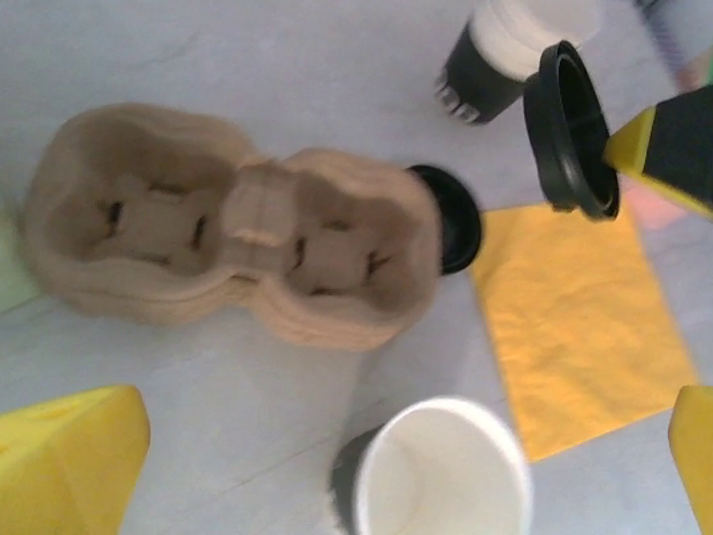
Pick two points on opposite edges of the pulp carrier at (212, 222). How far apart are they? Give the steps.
Physical span ≈ 21.7 cm
Endpoints: (27, 195), (443, 257)
Span in the image = √((443 − 27)² + (257 − 195)²) = 421 px
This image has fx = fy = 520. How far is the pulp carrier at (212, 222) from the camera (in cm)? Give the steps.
Distance = focal length × physical span ÷ span in the image = 520 × 21.7 ÷ 421 = 26.8 cm
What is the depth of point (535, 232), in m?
0.468
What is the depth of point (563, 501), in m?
0.377
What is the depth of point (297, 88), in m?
0.434
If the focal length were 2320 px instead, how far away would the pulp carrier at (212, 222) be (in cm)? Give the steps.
Distance = focal length × physical span ÷ span in the image = 2320 × 21.7 ÷ 421 = 119.6 cm
